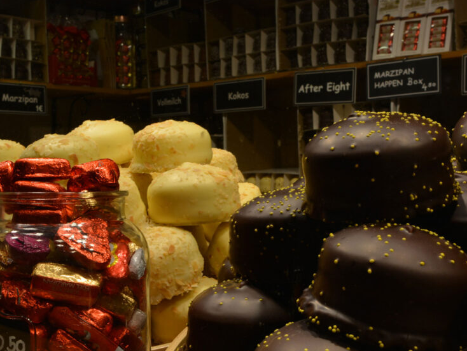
Operator: How far off is the sign reading marzipan happen box @ column 404, row 78 from whoever took this picture, in metres?
Robot: Roughly 1.37 metres from the viewpoint.
Operator: Please tell me the depth of the sign reading after eight @ column 325, row 86 as seen from the camera. Report lengths in metres.
Robot: Roughly 1.42 metres from the viewpoint.
Operator: Where along the depth axis is the glass jar @ column 124, row 53, counting from the camera, in metres?
Robot: 2.01 metres from the camera.
Operator: At what distance from the camera does the surface at column 410, row 136 appear, in metres?
Robot: I'd say 0.70 metres.
Operator: From the camera, how far is the surface at column 63, row 55, in metres?
Robot: Around 1.92 metres.
